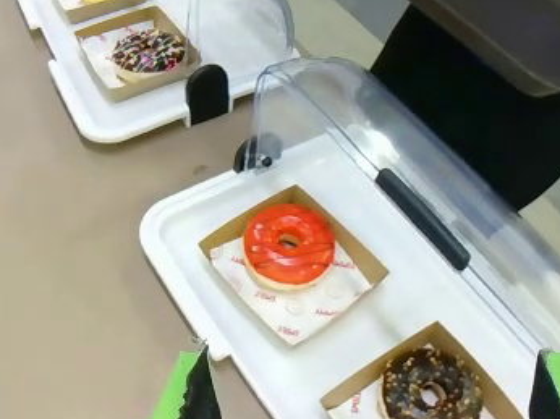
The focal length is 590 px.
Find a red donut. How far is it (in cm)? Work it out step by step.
Position in the image: (287, 240)
Opposite edges: (245, 247), (334, 247)
Apparent size = 334 - 245 = 89 px
True size ≈ 8.6 cm
Distance from the camera = focal length × true size / apparent size = 590 × 8.6 / 89 = 57.0 cm
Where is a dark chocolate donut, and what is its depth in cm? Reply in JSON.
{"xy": [423, 369], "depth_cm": 50.9}
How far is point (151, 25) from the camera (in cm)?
77.7
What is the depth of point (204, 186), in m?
0.60
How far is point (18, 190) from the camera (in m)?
0.58
